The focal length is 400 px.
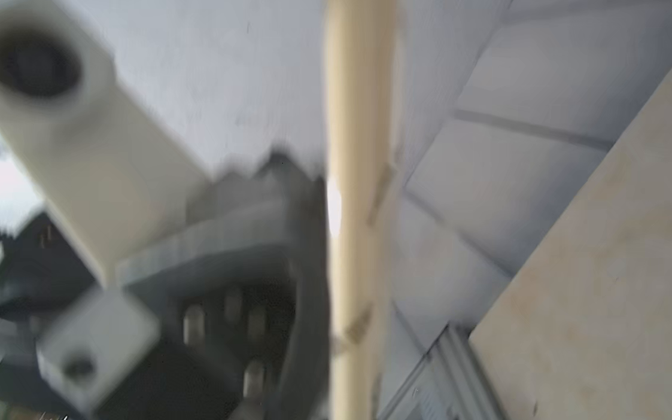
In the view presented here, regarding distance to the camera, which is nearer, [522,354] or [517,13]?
[517,13]

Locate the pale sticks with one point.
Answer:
(358,65)

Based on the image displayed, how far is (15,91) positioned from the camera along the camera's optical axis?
10.3 centimetres

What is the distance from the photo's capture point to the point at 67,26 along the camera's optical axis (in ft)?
0.357

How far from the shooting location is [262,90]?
1.704 ft

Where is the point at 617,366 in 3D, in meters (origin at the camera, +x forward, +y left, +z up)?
(0.426, -0.304, -0.156)

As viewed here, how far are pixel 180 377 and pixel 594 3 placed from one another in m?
0.614

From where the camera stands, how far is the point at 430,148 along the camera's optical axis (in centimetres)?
56.7

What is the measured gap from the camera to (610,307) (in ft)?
1.493

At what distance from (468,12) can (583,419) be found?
462 mm

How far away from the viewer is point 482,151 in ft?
1.878

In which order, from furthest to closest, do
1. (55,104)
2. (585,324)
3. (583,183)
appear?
(583,183) → (585,324) → (55,104)

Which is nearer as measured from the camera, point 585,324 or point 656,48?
point 585,324

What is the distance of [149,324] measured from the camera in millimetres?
109

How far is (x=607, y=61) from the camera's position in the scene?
53.0 centimetres

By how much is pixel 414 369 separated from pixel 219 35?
0.594 metres

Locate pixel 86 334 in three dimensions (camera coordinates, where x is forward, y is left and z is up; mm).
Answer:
(104, 62, -29)

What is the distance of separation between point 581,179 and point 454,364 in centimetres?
33.1
